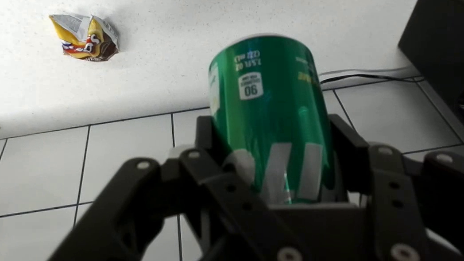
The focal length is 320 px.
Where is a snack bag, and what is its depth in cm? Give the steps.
Position in the image: (87, 33)
Edges: (59, 37), (117, 39)
Size in pixels = √((117 − 59)² + (39 − 37)²) = 58 px
Physical size ≈ 9.7 cm
Distance = focal length × physical size ÷ size in pixels = 320 × 9.7 ÷ 58 = 53.5 cm
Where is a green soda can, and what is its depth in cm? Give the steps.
Position in the image: (268, 106)
Edges: (218, 136), (326, 112)
Size in pixels = √((326 − 218)² + (136 − 112)²) = 111 px
Physical size ≈ 4.9 cm
Distance = focal length × physical size ÷ size in pixels = 320 × 4.9 ÷ 111 = 14.1 cm
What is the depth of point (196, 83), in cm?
73.0
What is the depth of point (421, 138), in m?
0.69
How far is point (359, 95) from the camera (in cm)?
78.4
